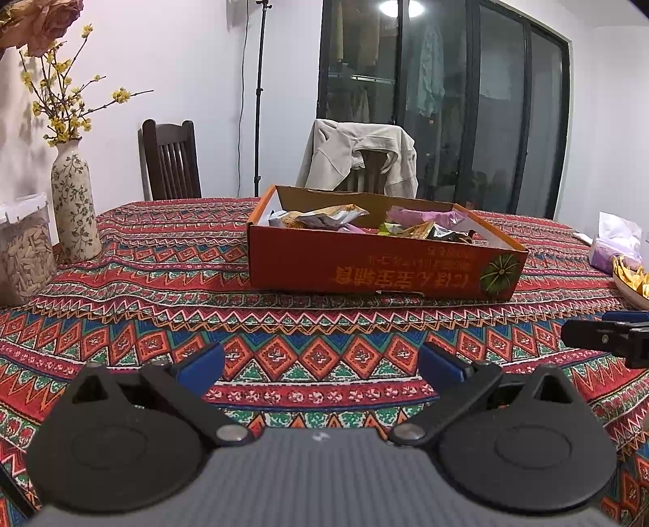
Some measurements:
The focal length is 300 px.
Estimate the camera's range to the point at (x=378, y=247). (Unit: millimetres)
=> 293 mm
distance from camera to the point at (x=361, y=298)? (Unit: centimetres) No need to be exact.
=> 33 cm
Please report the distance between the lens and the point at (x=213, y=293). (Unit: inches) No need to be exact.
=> 13 in
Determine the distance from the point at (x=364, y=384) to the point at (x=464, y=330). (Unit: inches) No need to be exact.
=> 5 in
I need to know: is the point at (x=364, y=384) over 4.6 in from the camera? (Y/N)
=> Y
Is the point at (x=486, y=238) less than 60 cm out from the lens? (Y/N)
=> Y
